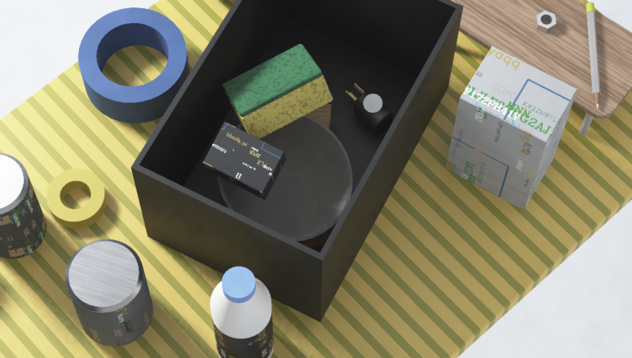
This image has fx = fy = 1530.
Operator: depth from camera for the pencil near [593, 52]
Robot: ~1.58 metres
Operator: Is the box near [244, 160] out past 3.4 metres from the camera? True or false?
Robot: false
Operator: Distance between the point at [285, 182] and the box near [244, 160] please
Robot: ~0.11 metres
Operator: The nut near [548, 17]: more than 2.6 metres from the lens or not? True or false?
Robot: false
